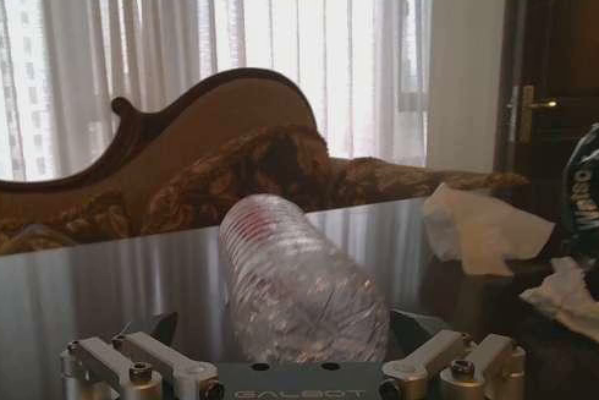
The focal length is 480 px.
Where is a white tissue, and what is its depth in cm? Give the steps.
Pixel: (476, 229)
Edges: (423, 210), (531, 257)
Apparent size = sqrt((531 - 423)**2 + (257 - 210)**2) = 118 px
Physical size ~ 9.0 cm
Distance = focal length * physical size / apparent size = 480 * 9.0 / 118 = 36.6 cm
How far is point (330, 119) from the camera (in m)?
2.775
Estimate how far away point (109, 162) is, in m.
1.641
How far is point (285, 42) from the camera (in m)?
2.583
